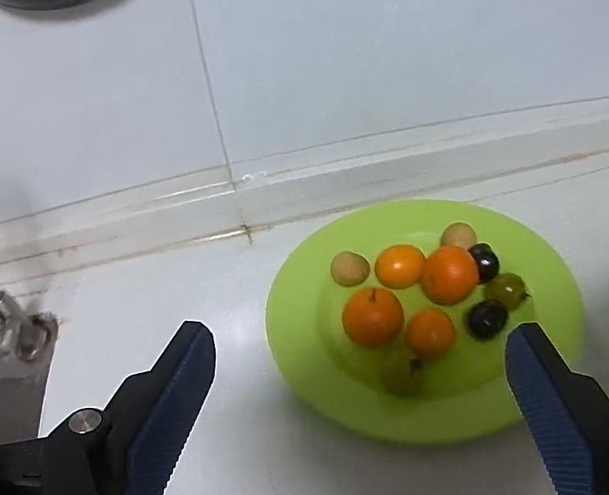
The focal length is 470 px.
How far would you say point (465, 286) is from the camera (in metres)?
0.297

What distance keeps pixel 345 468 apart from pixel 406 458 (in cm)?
3.5

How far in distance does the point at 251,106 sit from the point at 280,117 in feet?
0.088

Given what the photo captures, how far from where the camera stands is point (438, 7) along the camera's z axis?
33.2 cm

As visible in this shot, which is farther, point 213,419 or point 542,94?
point 542,94

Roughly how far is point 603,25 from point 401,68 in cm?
22.6

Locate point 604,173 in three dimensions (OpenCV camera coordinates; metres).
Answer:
(0.314, -0.073, 0.410)

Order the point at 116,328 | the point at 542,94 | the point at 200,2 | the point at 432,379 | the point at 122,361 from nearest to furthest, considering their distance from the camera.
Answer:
1. the point at 432,379
2. the point at 200,2
3. the point at 122,361
4. the point at 116,328
5. the point at 542,94

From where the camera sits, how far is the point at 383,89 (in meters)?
0.374

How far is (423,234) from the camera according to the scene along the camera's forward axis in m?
0.367

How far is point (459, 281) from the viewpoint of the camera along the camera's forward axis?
11.69 inches

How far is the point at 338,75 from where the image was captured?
1.181 ft

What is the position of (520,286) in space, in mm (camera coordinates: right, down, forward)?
(144, 29, 289)

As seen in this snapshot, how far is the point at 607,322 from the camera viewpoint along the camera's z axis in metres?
0.279

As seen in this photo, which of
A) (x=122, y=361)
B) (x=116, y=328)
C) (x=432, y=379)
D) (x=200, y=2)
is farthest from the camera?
(x=116, y=328)

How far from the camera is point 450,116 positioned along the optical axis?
0.400 m

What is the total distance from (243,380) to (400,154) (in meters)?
0.240

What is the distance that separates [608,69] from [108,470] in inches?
20.70

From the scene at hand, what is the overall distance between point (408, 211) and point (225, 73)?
0.188 m

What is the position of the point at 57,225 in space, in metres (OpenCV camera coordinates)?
(-0.235, -0.016, 0.398)

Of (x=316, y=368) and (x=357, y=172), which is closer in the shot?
(x=316, y=368)

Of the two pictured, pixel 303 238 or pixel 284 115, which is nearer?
pixel 284 115

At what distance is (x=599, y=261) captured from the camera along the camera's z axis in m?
0.325
